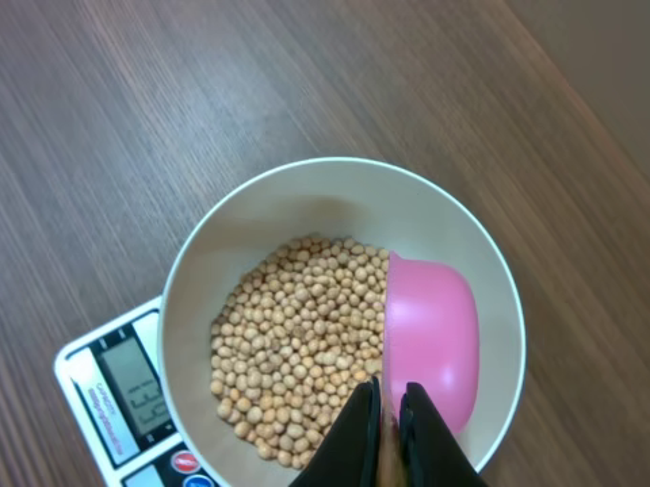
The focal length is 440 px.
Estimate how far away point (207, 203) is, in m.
0.31
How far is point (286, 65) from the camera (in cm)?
36.4
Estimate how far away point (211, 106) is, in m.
0.33
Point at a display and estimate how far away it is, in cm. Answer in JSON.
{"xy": [138, 386], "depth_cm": 24.2}
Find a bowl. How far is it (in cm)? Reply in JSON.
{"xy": [339, 196], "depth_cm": 24.5}
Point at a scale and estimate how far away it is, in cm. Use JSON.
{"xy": [107, 360], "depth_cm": 24.3}
